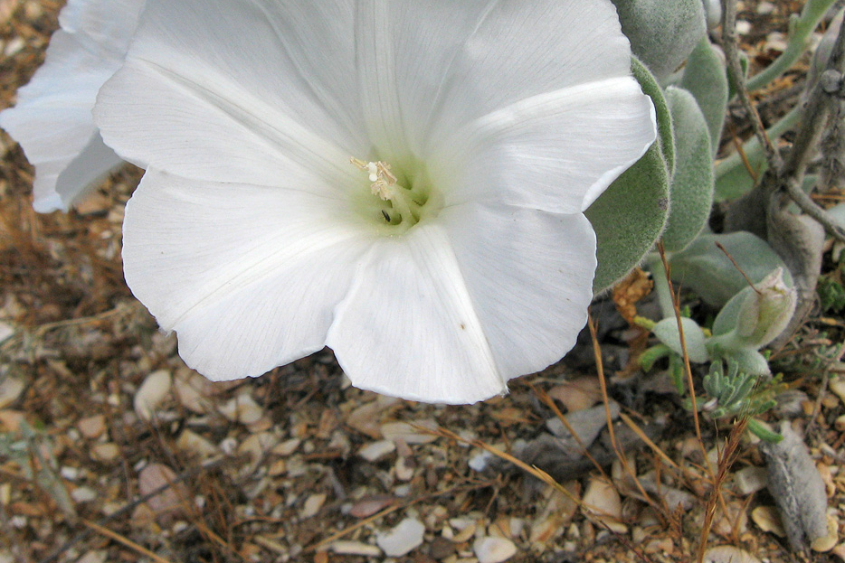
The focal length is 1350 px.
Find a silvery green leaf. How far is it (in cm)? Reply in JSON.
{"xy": [635, 199], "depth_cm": 17.1}
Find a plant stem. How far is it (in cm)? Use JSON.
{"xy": [733, 44], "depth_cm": 20.8}
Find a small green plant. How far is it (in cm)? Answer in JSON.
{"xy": [26, 457], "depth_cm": 23.0}
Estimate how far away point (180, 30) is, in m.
0.17
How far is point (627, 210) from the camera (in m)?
0.17
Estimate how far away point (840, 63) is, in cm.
19.2
